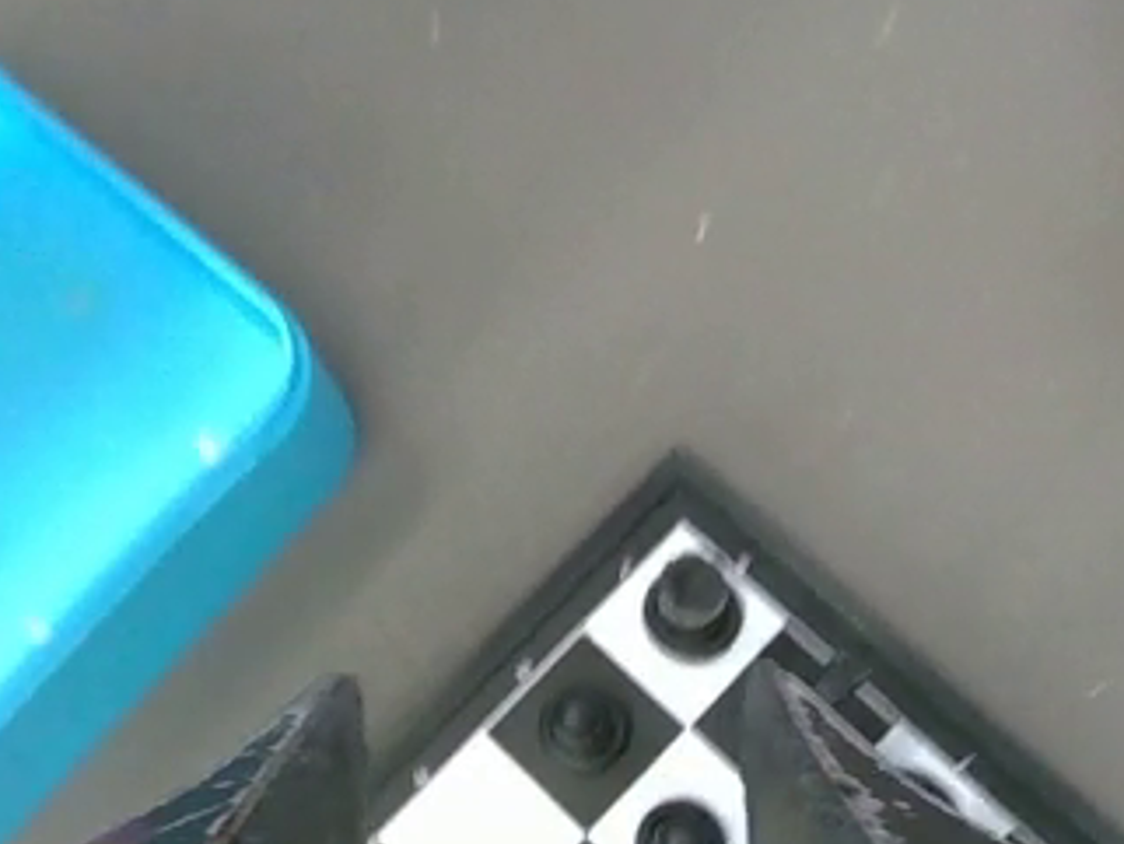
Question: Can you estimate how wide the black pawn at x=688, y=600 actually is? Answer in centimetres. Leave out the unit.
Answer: 2.4

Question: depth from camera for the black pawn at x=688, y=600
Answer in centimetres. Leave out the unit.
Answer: 32.9

